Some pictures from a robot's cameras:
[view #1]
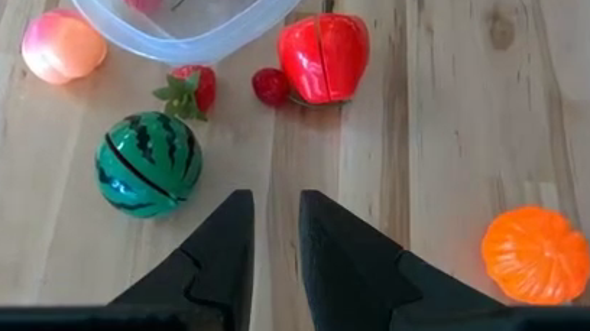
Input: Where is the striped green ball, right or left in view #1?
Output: Left
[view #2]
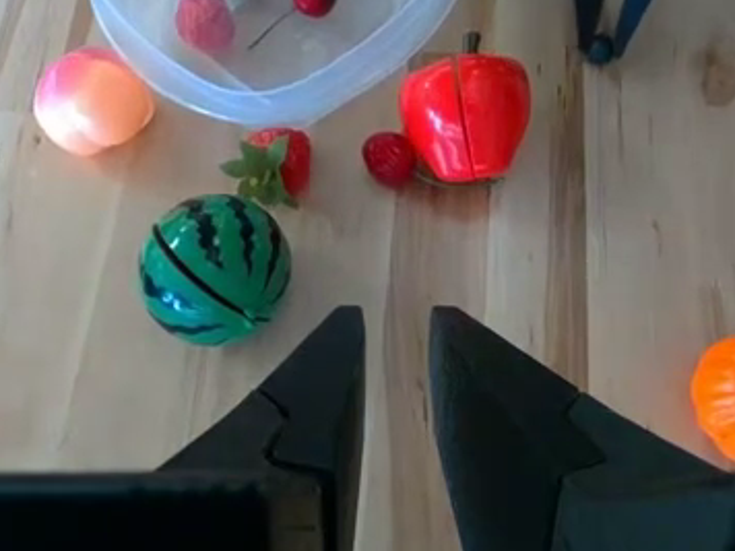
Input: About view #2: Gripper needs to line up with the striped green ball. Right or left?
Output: Left
